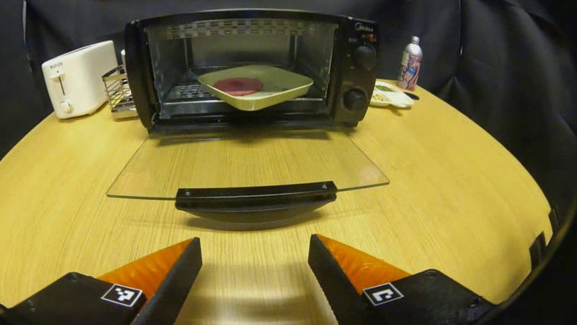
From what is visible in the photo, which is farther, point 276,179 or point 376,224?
point 276,179

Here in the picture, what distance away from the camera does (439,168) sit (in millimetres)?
284

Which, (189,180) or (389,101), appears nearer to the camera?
(189,180)

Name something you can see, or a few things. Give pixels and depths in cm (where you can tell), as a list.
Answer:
- white toaster (76, 79): 25.0 cm
- glass door (246, 162)
- counter (40, 220)
- slim bottle (410, 63): 49.9 cm
- divided dish (391, 95): 44.7 cm
- small wire rack (115, 90)

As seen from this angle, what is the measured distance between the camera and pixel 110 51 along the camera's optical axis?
13.64 inches

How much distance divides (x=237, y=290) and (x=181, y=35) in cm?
34.7

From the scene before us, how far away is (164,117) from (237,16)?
0.579 feet

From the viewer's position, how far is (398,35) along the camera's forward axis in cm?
61.9

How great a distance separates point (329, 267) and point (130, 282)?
4.08 inches

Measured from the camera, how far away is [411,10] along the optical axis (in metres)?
0.558

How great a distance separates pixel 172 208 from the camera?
0.643 feet

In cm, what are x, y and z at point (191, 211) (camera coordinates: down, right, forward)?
(4.6, -7.5, 16.4)

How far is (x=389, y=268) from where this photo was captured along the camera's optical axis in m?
0.101

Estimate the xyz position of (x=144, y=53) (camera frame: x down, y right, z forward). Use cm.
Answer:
(-14.7, -16.8, 20.1)

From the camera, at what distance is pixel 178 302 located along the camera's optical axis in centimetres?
8.6

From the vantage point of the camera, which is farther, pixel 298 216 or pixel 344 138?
pixel 344 138

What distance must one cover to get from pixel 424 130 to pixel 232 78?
357 millimetres

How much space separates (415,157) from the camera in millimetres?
298
